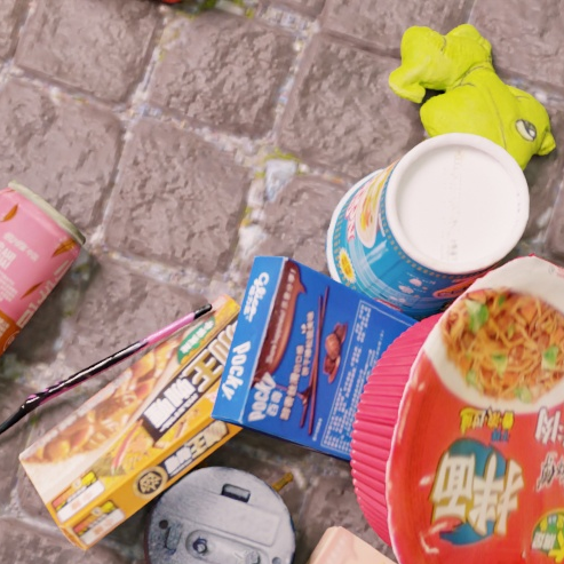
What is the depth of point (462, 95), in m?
0.59
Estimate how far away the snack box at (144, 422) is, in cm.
58.0
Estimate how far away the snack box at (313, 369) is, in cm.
55.6
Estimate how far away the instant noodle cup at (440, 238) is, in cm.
56.4
